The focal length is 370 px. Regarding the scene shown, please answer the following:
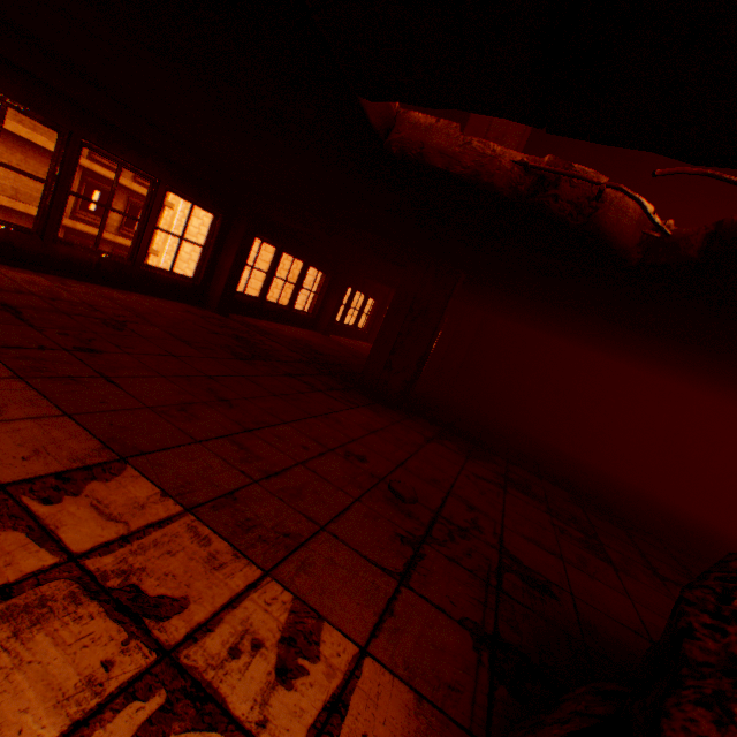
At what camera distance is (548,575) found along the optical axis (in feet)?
9.55

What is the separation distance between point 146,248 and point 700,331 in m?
8.28

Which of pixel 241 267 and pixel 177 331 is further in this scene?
pixel 241 267

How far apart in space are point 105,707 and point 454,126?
3623 millimetres

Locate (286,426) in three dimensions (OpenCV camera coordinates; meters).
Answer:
(-0.81, 0.57, 3.61)

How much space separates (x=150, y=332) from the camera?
4.75 m

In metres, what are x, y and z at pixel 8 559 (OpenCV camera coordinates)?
(-1.32, 0.70, 1.35)

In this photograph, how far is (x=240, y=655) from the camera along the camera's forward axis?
4.45ft

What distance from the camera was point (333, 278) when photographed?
1261 cm

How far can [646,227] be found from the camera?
288 centimetres

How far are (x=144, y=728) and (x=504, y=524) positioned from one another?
3.17m

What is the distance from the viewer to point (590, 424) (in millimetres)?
9812

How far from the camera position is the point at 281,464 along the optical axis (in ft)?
9.35

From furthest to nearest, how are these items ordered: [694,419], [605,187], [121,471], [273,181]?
1. [694,419]
2. [273,181]
3. [605,187]
4. [121,471]

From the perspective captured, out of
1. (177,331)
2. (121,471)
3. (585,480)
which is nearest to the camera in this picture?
(121,471)

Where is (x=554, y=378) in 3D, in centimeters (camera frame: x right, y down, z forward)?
(511, 27, 1013)

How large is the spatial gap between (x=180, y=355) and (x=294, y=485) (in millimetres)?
2617

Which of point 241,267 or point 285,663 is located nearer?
point 285,663

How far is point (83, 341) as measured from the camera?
357 cm

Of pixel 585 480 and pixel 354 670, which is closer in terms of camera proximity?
pixel 354 670

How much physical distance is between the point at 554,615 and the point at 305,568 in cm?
173

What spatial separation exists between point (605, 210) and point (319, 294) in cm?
1039

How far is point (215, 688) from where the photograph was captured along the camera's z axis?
1.23 meters
